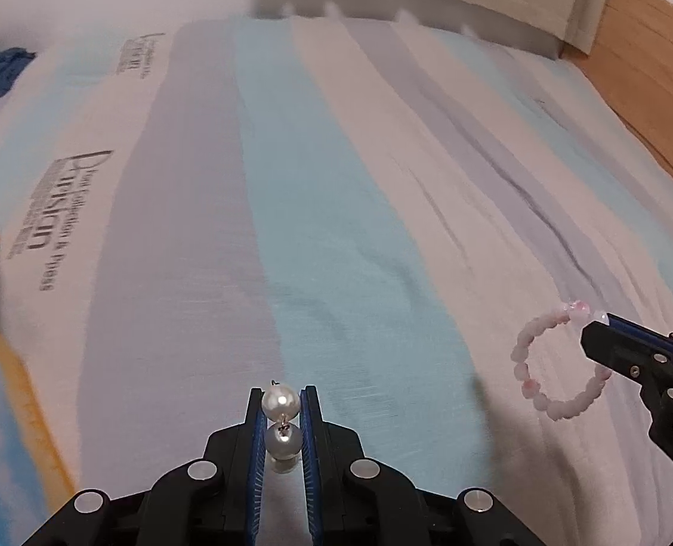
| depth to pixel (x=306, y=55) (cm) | 70 |
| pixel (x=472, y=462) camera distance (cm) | 22 |
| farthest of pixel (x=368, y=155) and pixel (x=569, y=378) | pixel (x=368, y=155) |
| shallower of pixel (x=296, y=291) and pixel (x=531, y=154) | pixel (x=296, y=291) |
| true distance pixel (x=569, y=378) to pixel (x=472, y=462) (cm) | 13 |
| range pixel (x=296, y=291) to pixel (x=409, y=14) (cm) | 116 |
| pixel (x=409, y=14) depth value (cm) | 99 |
